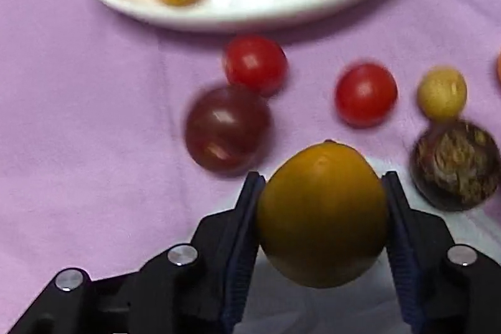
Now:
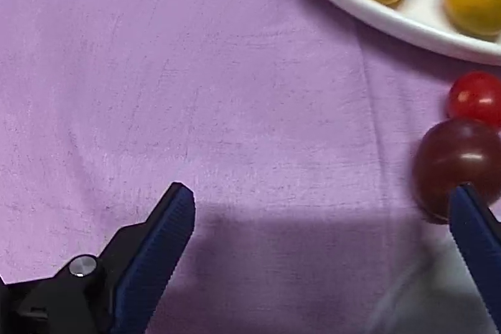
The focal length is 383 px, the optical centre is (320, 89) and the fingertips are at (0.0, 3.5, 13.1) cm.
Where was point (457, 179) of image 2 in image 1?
[206, 138]
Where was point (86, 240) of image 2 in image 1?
out of view
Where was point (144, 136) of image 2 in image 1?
[13, 159]
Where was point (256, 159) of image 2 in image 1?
[84, 157]
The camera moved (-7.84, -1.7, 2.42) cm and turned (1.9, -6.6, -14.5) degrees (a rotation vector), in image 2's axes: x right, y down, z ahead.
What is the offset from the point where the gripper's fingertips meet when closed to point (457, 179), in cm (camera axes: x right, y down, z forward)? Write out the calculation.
Match in image 1: (206, 138)
Lens distortion: noticeable, but triangulation still works here
Without the rotation = (206, 138) rotated by (-1.9, 6.6, 14.5) degrees = (242, 125)
Shift in x = 242 − 457 = -215 px
Pixels from centre = 242 − 320 = -78 px
Depth = (focal length × move right − pixels from centre × move ahead) / shift = (383 × (-7.84) − (-78) × 2.42) / (-215) = (-3002.72 − (-188.76)) / (-215) = -2813.96 / (-215) = 13.1 cm
Right of the camera ≈ 5.0 cm
Down from the camera ≈ 3.3 cm
From the fingertips = (right, down, depth) − fingertips = (5.0, 3.3, 13.1) − (0.0, 3.5, 13.1) = (5.0, -0.2, 0.0) cm
Would the fingertips close on that exact spot? no
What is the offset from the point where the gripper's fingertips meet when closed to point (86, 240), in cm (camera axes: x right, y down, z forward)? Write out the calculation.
Match in image 1: out of view, so can't triangulate
Depth by eye ≈ 12.1 cm
Right of the camera ≈ -9.1 cm
Down from the camera ≈ 5.9 cm
From the fingertips = (right, down, depth) − fingertips = (-9.1, 5.9, 12.1) − (0.0, 3.5, 13.1) = (-9.1, 2.4, -1.0) cm
Would the fingertips close on that exact spot? no
